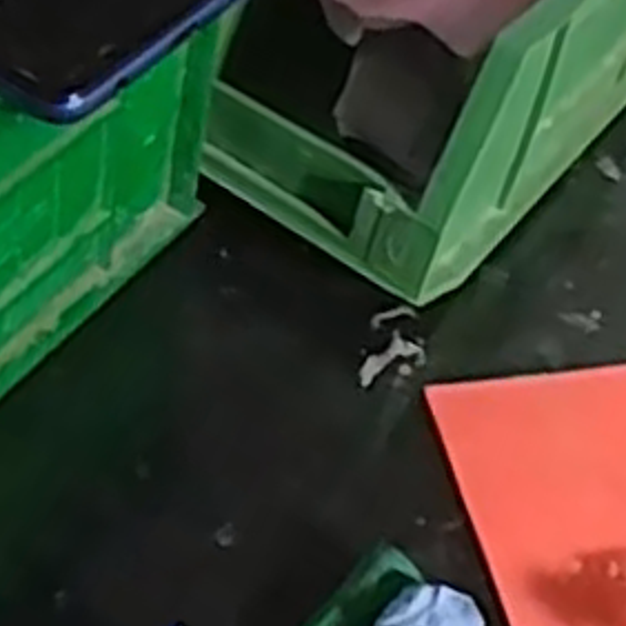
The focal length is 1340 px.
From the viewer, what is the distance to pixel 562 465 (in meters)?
0.336

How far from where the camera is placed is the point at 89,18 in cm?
26.3

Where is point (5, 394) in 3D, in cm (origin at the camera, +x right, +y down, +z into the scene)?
(-7.4, 2.0, 32.3)

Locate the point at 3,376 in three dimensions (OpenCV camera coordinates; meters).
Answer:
(-0.075, 0.015, 0.323)

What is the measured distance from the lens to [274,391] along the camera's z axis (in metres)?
0.341

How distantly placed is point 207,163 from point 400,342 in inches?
2.72

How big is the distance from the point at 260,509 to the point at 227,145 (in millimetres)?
99

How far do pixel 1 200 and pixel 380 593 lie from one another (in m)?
0.117

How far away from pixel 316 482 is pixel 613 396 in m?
0.081

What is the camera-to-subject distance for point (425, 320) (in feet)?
1.193

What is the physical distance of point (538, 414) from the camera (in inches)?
13.59

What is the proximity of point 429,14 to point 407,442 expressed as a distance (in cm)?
11.4

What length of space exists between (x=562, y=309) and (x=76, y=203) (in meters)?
0.138

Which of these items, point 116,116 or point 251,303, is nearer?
point 116,116

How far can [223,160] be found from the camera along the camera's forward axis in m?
0.355

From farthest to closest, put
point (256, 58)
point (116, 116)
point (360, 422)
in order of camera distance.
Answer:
1. point (256, 58)
2. point (360, 422)
3. point (116, 116)

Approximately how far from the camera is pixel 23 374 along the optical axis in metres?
0.327

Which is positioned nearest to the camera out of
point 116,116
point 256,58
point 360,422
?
point 116,116

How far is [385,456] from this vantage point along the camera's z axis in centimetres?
33.4

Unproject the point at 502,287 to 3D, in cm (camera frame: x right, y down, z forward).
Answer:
(5.2, -0.7, 37.3)

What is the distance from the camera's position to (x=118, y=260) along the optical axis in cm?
35.2

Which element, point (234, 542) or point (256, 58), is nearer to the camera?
point (234, 542)
